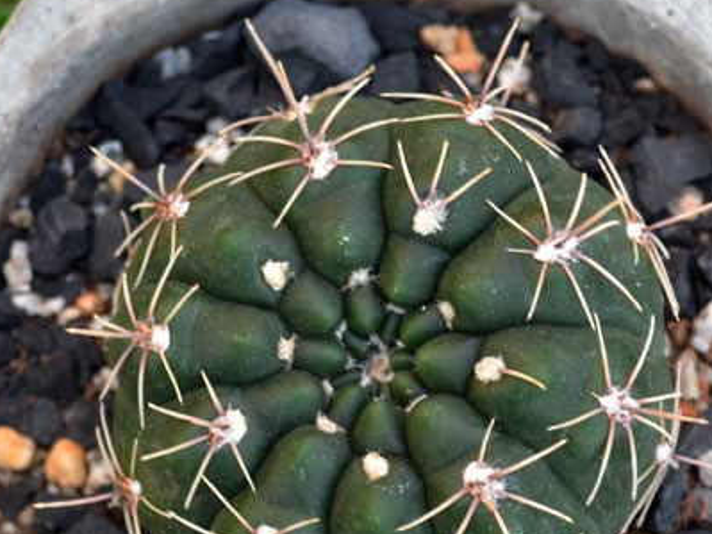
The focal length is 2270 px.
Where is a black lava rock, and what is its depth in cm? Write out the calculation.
Position in the image: (318, 34)
Opposite edges: (257, 15), (377, 54)
Apparent span = √((377 - 257)² + (54 - 15)²) = 126 px
Actual span ≈ 1.4 cm
Depth = focal length × actual span / apparent span = 2270 × 1.4 / 126 = 25.2 cm
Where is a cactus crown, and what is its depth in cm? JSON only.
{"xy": [388, 372], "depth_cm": 21.2}
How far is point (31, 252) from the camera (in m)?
0.25
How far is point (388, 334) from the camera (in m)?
0.21
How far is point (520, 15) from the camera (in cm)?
25.6
